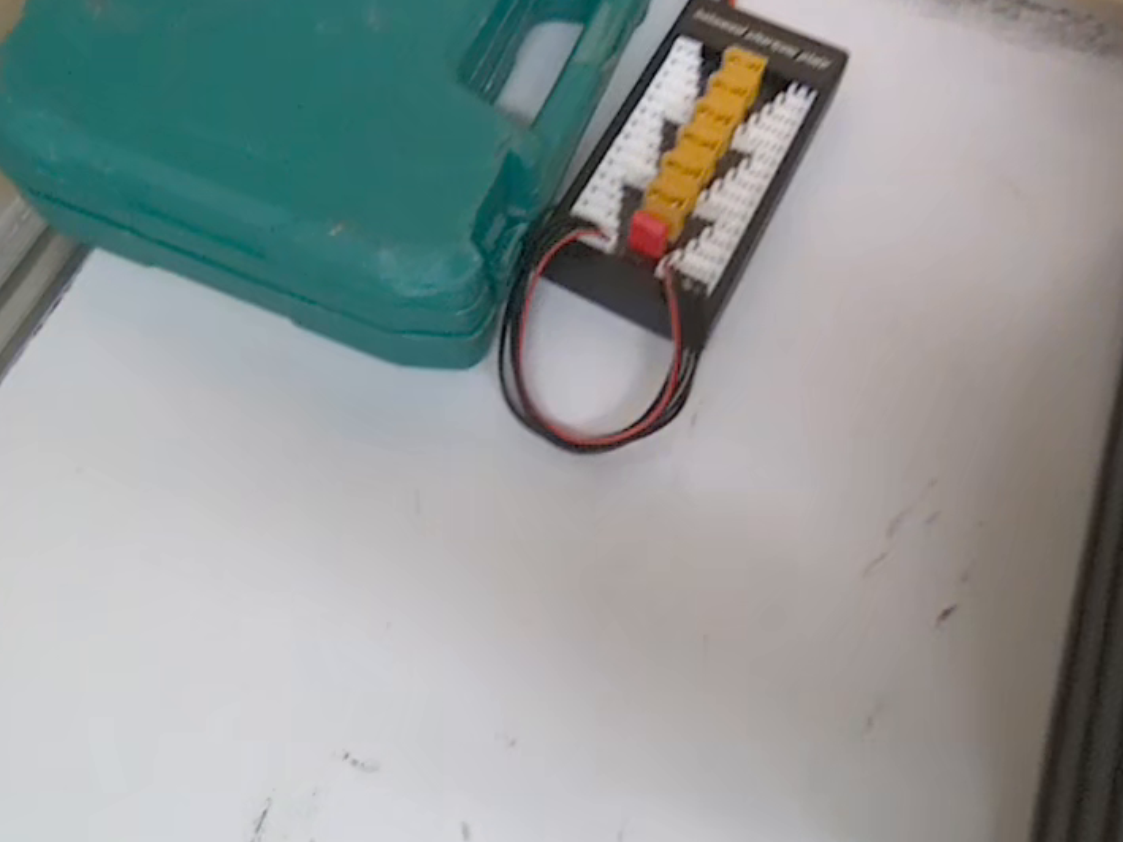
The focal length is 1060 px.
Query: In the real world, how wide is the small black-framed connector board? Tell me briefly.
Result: 2.6 inches wide.
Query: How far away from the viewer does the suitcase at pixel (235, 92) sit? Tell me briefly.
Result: Depth: 13.5 inches.
